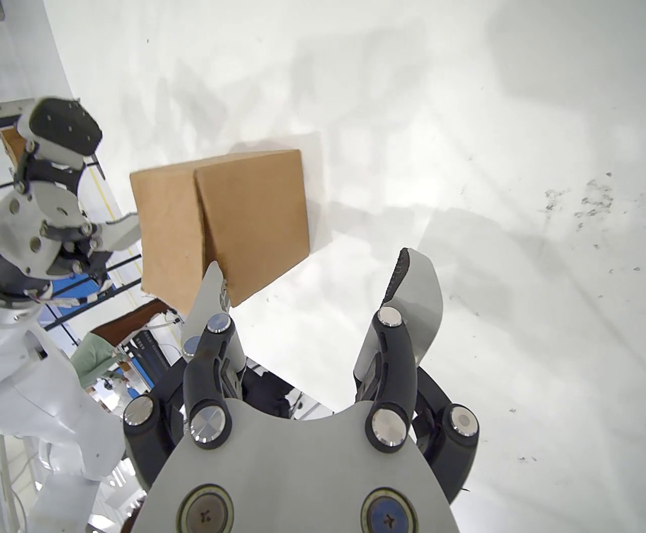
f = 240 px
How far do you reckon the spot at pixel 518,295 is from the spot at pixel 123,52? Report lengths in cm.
about 38.8 centimeters
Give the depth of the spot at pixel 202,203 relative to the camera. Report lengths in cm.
about 11.8 centimeters
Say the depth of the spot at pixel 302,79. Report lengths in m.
about 0.136 meters
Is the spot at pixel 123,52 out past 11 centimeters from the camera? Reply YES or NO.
YES
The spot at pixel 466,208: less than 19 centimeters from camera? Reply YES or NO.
YES
